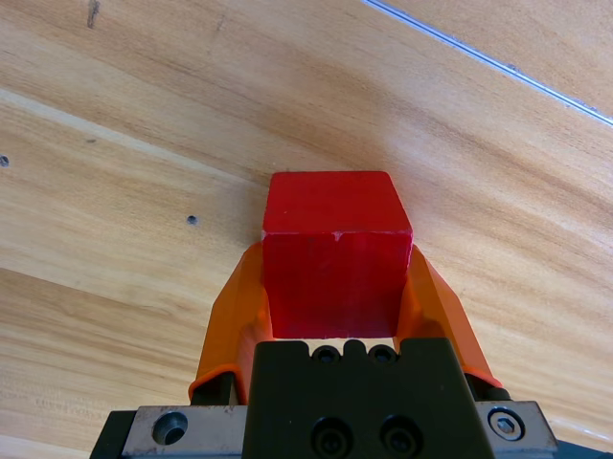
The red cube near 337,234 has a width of 40 millimeters.
